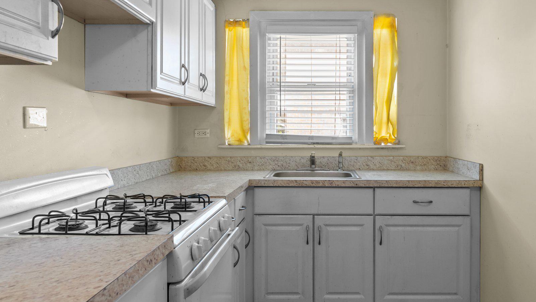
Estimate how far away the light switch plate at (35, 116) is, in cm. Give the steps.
Edge pixels: (23, 117), (46, 117)
Actual size: about 8.8 cm
Apparent size = 46 - 23 = 23 px
Focal length: about 420 px
Distance = focal length * actual size / apparent size = 420 * 8.8 / 23 = 160.7 cm
